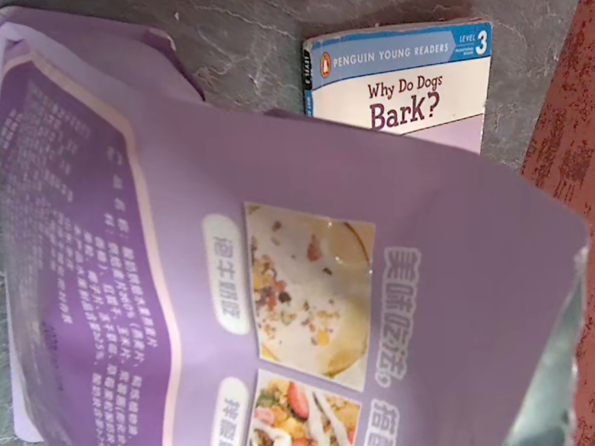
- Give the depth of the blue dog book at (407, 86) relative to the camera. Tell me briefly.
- Somewhere near 34.2 centimeters.
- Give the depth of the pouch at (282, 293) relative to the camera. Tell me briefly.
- Somewhere near 11.8 centimeters.
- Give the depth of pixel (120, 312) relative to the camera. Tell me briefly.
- Somewhere near 15.0 centimeters.
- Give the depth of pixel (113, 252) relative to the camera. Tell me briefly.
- Somewhere near 14.9 centimeters.
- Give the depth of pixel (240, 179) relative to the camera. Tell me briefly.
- Somewhere near 12.3 centimeters.
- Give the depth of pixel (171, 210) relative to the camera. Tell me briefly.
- Somewhere near 13.5 centimeters.
